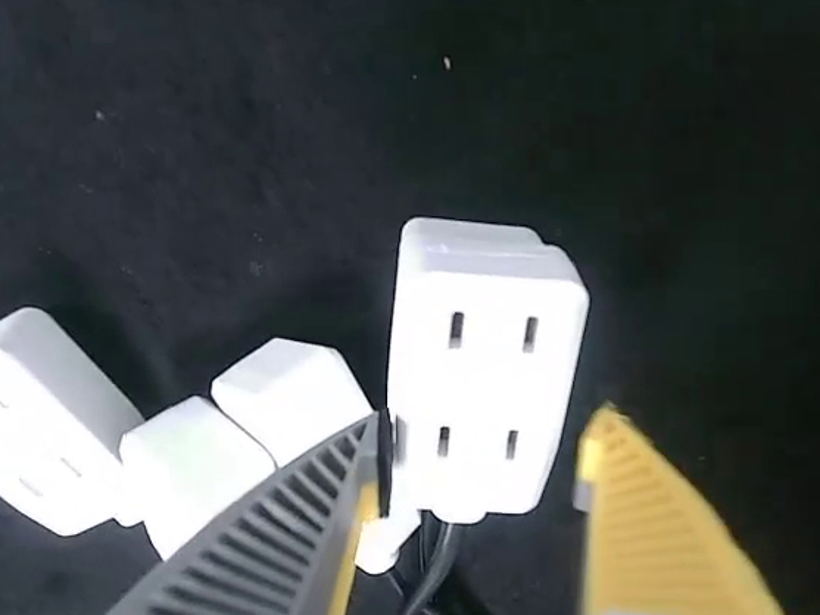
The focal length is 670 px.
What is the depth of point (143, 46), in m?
0.130
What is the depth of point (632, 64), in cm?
12.9
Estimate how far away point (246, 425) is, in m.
0.133
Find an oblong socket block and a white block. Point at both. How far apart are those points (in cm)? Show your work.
Oblong socket block: pixel (193, 462), depth ≈ 13.4 cm
White block: pixel (43, 418), depth ≈ 14.0 cm
Offset across the image ≈ 3.4 cm
Depth offset = 14.0 − 13.4 = 0.6 cm
Straight-line distance = √(offset across the image² + depth offset²) = √(3.4² + 0.6²) = 3.5 cm
